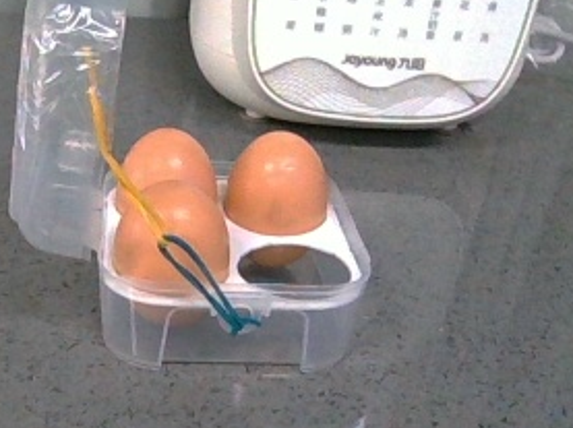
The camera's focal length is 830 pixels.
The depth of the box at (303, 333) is 12 inches.
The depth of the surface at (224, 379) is 12 inches.
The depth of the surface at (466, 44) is 19 inches.
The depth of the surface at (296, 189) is 13 inches.
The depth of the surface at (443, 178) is 19 inches.
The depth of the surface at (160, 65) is 24 inches.
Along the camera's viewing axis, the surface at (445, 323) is 14 inches out.
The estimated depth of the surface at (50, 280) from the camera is 13 inches.
